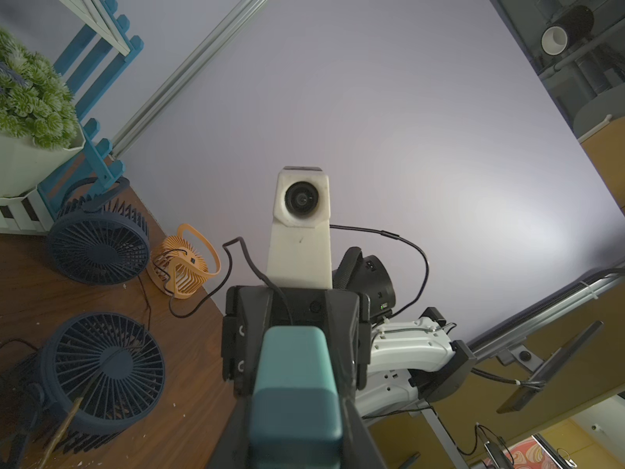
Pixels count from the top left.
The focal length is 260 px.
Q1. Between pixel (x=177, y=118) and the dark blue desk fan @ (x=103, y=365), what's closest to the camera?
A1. dark blue desk fan @ (x=103, y=365)

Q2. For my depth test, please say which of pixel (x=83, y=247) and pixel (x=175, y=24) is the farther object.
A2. pixel (x=175, y=24)

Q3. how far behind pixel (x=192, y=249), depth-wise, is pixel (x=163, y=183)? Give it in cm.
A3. 12.9

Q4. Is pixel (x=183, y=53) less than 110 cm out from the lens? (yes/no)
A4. Yes

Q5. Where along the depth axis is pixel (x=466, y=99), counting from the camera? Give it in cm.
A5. 66.6

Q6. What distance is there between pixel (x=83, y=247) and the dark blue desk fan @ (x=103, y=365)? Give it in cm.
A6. 19.6

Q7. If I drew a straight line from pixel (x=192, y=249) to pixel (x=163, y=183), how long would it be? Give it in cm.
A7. 25.4

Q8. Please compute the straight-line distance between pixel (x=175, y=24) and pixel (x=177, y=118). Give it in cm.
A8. 19.1

